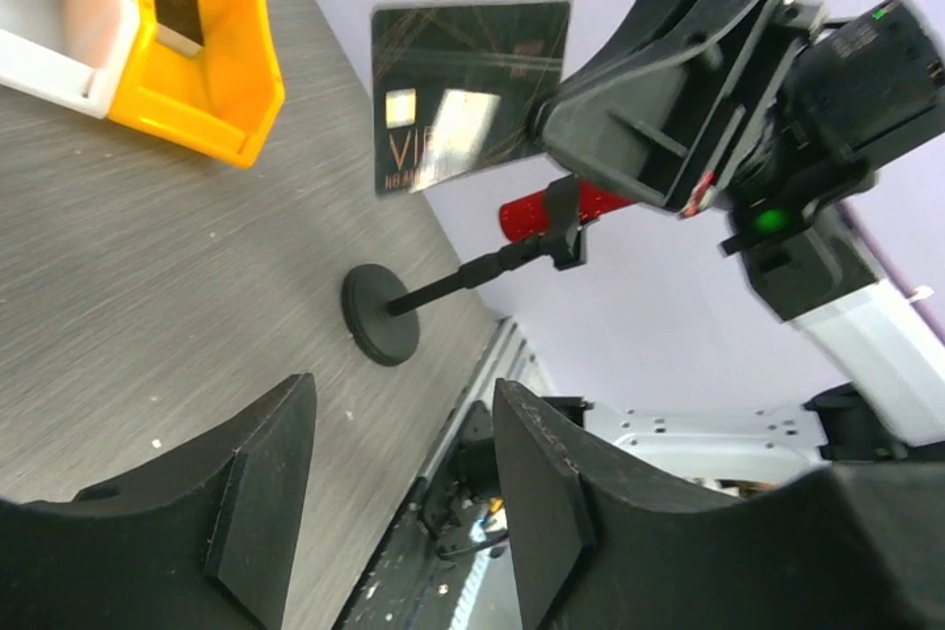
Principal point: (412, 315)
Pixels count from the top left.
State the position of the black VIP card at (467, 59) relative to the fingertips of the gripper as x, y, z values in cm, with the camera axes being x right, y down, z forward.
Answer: (2.1, -9.9, 2.8)
